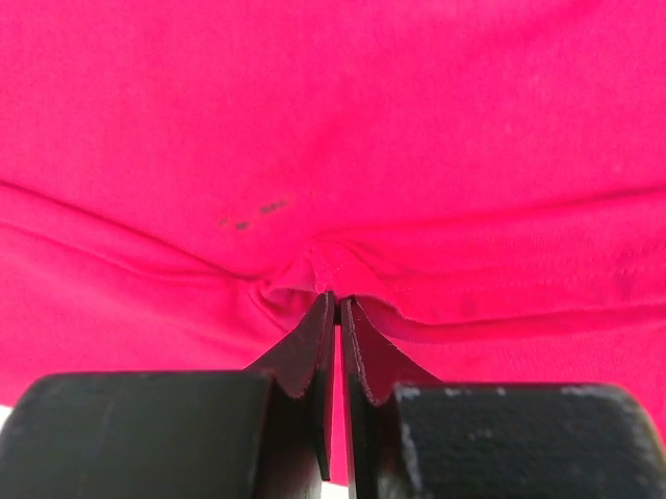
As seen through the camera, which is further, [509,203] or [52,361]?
[52,361]

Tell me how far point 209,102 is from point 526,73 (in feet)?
0.385

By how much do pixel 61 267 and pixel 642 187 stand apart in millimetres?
241

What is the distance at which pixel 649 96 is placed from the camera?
14.2cm

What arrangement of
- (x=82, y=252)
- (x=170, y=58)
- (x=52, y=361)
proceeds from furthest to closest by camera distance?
1. (x=52, y=361)
2. (x=82, y=252)
3. (x=170, y=58)

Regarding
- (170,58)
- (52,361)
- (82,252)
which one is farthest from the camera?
(52,361)

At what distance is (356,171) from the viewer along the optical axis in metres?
0.162

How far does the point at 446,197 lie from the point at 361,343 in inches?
3.38

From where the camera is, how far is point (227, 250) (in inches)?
6.97

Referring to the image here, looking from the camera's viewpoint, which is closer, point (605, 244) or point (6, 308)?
point (605, 244)

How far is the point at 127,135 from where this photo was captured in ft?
0.541

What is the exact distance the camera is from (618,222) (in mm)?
156

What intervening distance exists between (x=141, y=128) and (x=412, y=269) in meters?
0.125

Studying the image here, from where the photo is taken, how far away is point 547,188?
0.157 metres

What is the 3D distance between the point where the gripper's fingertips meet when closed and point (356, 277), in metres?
0.017

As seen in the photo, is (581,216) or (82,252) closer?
(581,216)

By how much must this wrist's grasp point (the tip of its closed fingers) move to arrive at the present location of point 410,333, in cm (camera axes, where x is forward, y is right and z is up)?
(2.5, 3.1, -1.5)

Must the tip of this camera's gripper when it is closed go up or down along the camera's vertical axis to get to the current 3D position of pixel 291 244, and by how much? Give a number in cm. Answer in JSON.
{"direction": "up", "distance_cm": 2.3}

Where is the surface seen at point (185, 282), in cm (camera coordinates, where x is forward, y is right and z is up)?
(18.0, -6.9, -1.2)

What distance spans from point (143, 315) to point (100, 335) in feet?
0.106

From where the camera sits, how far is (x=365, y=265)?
170 mm

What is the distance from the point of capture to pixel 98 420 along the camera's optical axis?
3.1 centimetres

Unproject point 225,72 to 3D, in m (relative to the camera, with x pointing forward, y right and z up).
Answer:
(0.152, -0.043, 0.069)

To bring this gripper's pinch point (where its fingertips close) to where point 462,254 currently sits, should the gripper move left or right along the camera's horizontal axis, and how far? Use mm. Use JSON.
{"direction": "right", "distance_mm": 51}

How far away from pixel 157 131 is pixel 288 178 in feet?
0.184

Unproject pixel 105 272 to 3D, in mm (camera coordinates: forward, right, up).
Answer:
(179, -104, -7)

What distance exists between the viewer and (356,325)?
0.362ft
